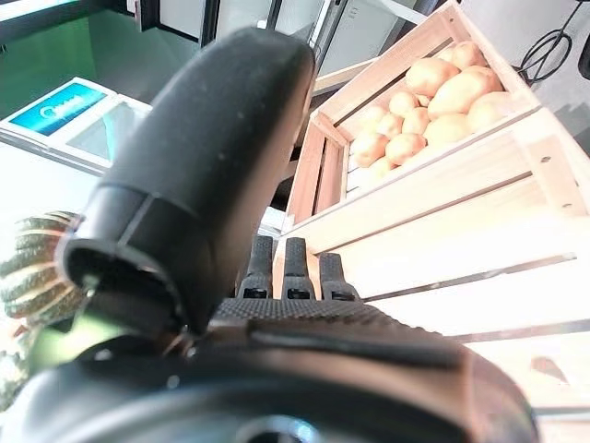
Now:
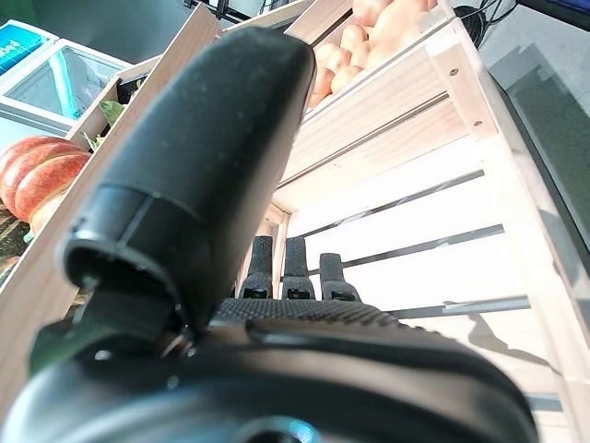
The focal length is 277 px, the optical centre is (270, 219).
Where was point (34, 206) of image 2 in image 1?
hidden
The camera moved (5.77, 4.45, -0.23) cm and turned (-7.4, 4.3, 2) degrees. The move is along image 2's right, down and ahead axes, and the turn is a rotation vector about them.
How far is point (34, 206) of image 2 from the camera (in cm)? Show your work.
Same point in image 1: hidden, so can't triangulate
Estimated depth ≈ 38.0 cm
